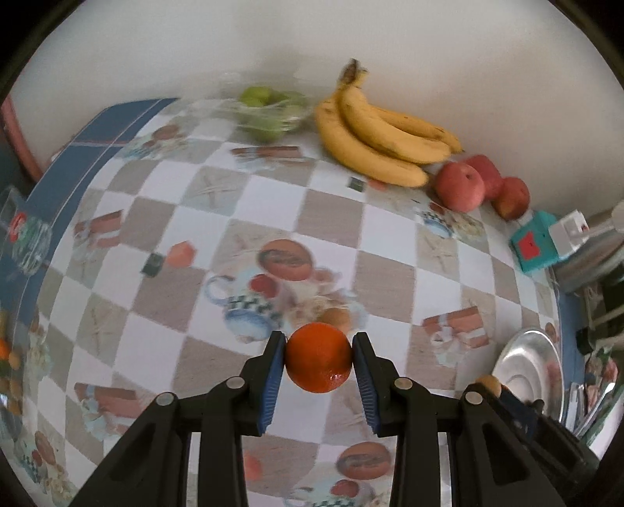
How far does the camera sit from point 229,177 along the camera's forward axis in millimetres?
242

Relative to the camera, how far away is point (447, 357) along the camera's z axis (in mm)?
206

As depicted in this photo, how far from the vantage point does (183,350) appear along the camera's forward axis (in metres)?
0.17

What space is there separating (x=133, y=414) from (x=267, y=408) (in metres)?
0.17

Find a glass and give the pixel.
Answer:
(25, 233)

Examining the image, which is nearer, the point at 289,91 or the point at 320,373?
the point at 320,373

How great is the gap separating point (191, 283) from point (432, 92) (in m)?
0.41

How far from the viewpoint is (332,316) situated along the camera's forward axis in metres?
0.18

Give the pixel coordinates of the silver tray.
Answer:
(526, 364)

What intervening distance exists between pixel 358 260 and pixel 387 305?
51 millimetres

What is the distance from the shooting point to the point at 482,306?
236 mm

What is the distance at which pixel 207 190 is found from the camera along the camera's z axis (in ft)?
0.76

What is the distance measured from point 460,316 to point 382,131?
0.23 m

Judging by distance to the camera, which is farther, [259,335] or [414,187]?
[414,187]

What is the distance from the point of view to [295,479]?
144mm

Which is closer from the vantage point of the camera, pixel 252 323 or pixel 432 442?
pixel 432 442

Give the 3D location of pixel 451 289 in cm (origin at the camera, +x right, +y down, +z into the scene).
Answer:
(14.9, 1.7, 23.5)

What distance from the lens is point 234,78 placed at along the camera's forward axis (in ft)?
0.91

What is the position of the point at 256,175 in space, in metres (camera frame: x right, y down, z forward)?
(-0.067, -0.113, 0.249)
